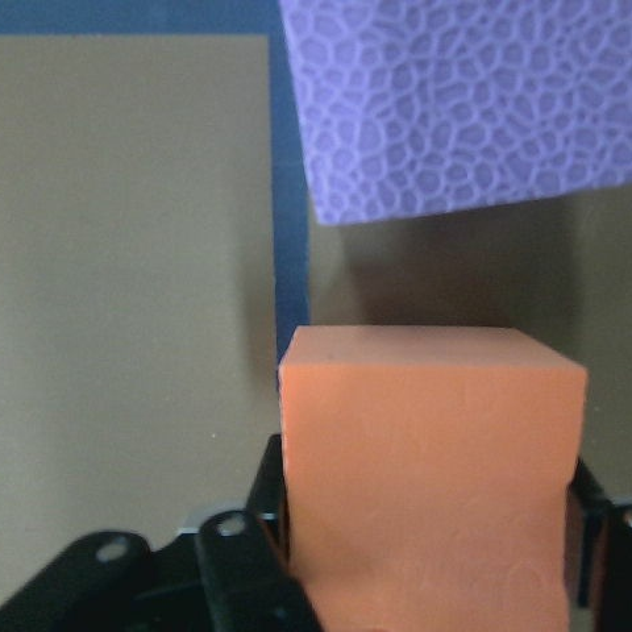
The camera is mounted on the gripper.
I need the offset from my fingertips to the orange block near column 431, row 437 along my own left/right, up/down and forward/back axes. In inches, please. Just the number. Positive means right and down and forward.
+0.0, -0.8, -1.2

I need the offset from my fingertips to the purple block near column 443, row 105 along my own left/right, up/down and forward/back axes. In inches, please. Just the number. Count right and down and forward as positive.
+0.0, -3.3, -1.6

